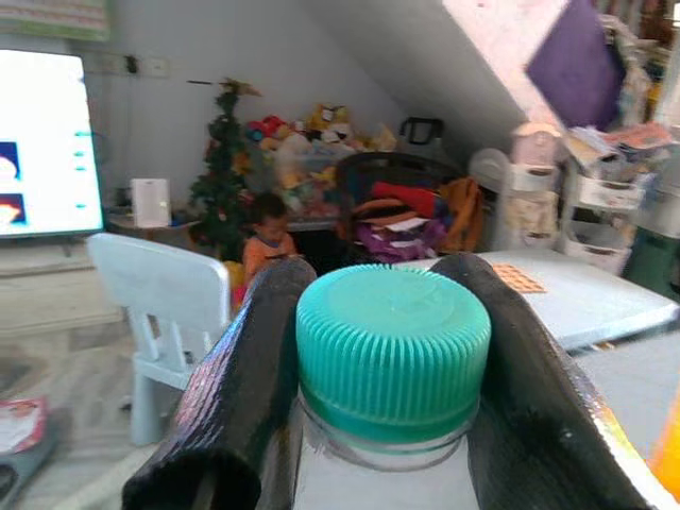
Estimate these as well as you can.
- the spot at pixel (441, 327) camera depth (metres): 0.065
- more distant of the spot at pixel (388, 389) / the spot at pixel (203, 325): spot at pixel (203, 325)
- which nearer the teal cap at pixel (391, 344) or the spot at pixel (290, 270): teal cap at pixel (391, 344)
- Distance (the spot at pixel (441, 327), the spot at pixel (388, 389)) (metres): 0.012
- the spot at pixel (413, 435) camera distance (metres): 0.064
- camera range to the spot at pixel (395, 391) (metres): 0.061
- Euclidean distance the spot at pixel (396, 414) to the teal cap at pixel (391, 344) (metres): 0.011
- camera range to the spot at pixel (396, 414) (metres): 0.062
